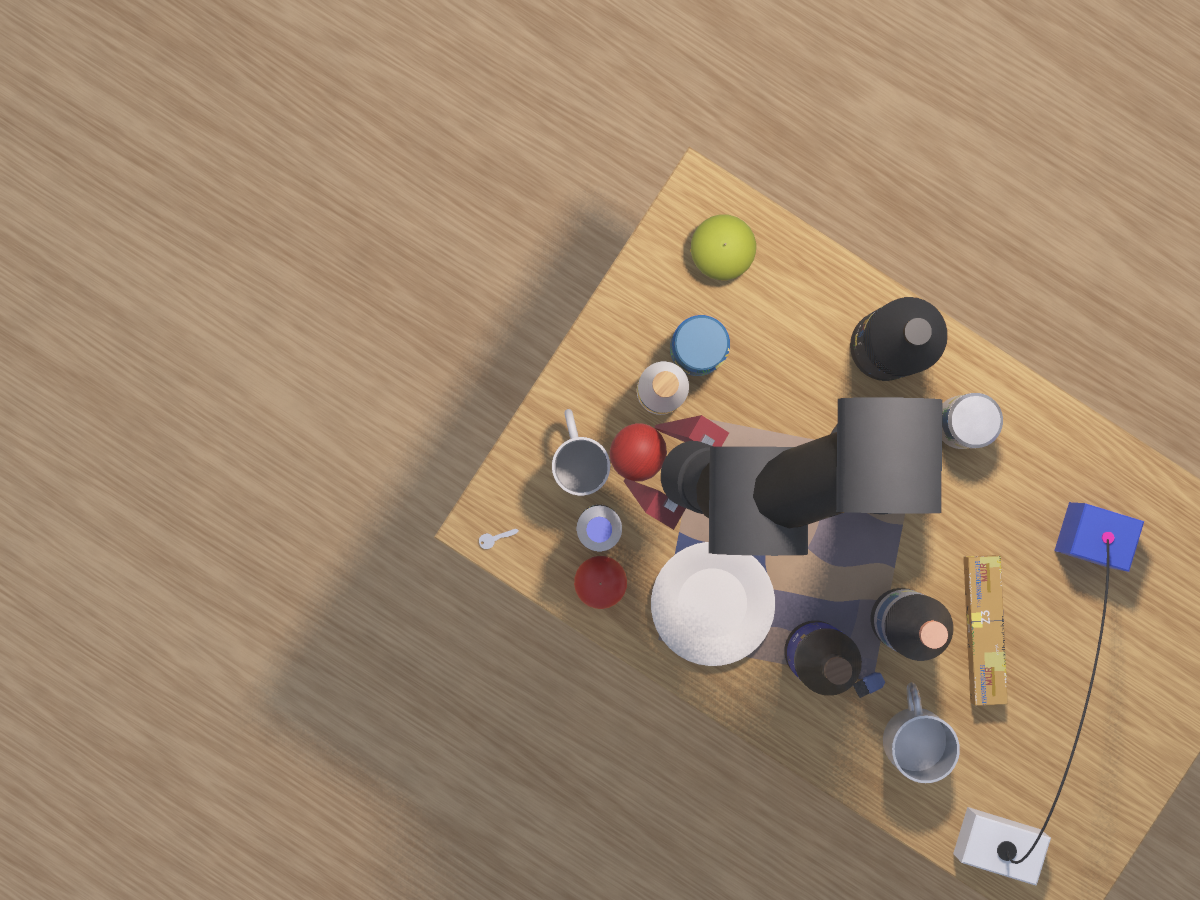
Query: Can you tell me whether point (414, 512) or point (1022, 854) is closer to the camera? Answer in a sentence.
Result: Point (414, 512) and point (1022, 854) differ in depth, and the closer of them is point (1022, 854).
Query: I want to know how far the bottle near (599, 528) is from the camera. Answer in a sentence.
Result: From where the picture was taken, the bottle near (599, 528) is about 9.4 feet away.
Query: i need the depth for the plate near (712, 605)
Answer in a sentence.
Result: Relative to the camera, the plate near (712, 605) sits at a depth of 9.9 feet.
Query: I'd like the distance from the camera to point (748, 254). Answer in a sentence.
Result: Measured from the camera, point (748, 254) is 9.7 feet away.
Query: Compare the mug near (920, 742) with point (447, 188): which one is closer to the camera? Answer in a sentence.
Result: The nearer to the camera, of the mug near (920, 742) and point (447, 188), is the mug near (920, 742).
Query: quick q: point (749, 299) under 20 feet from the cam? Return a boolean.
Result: true
